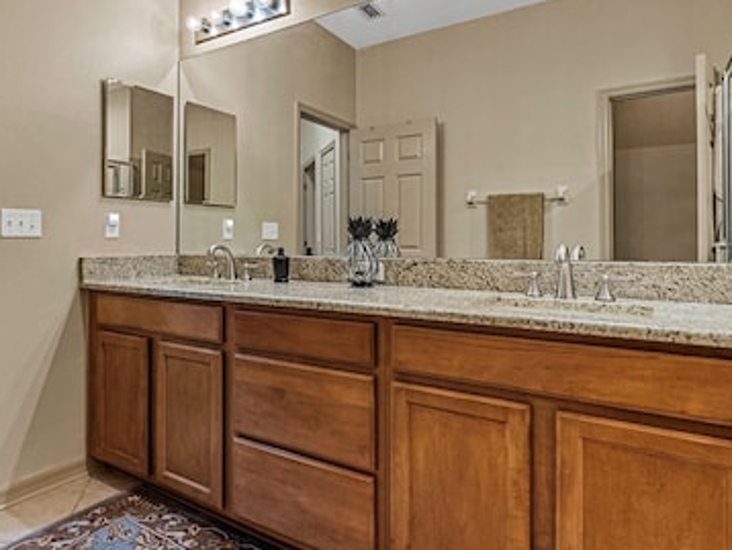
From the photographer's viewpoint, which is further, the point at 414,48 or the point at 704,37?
the point at 414,48

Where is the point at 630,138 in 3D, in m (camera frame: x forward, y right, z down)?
(1.90, 0.82, -0.44)

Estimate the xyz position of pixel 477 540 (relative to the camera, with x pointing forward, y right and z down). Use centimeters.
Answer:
(150, 26, 65)

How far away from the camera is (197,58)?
112 inches

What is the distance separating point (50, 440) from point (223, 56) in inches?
76.7

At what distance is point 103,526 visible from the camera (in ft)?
6.82

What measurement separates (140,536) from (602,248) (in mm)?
1853

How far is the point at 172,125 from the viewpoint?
9.40 feet

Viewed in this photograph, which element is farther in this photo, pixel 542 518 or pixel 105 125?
pixel 105 125

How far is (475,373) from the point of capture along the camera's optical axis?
4.87ft

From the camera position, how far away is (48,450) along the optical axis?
2348mm

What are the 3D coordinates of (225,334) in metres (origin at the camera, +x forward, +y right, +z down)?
(1.96, -0.49, 0.20)

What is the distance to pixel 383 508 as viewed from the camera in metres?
1.65

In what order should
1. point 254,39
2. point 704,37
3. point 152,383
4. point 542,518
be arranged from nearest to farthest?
point 542,518
point 704,37
point 152,383
point 254,39

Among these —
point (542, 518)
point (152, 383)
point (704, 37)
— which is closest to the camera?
point (542, 518)

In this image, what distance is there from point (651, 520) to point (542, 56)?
4.77 feet

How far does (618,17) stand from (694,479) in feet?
4.57

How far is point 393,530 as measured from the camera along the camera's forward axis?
1.63 m

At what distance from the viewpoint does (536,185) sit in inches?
80.9

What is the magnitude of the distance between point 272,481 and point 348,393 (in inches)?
17.1

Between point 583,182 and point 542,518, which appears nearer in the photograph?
point 542,518

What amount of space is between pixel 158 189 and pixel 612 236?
2.05 meters

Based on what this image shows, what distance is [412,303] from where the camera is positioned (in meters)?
1.65
